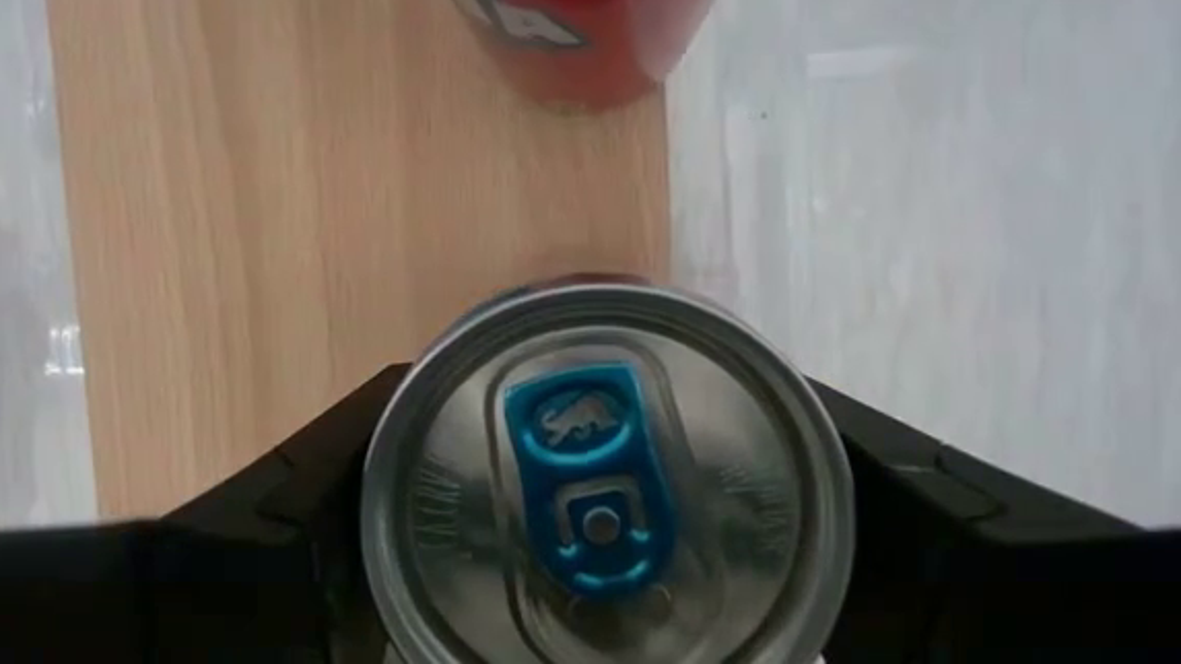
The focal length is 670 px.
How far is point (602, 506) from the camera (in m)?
0.068
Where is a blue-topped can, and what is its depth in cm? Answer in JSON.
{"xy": [606, 491], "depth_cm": 6.8}
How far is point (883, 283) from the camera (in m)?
0.236
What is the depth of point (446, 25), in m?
0.201
